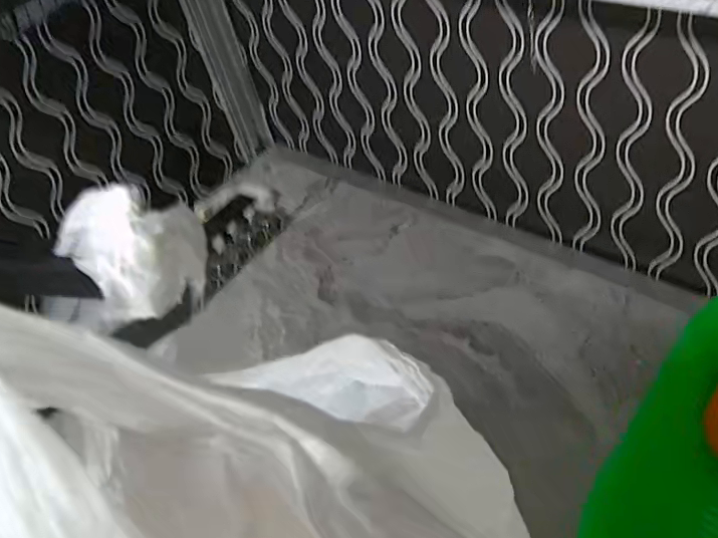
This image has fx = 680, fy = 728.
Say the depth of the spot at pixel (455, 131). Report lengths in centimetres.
Depth: 71.6 centimetres.
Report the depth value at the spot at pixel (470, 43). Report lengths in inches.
25.0 inches.
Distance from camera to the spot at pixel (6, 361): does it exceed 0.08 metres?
yes
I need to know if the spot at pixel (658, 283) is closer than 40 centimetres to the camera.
no
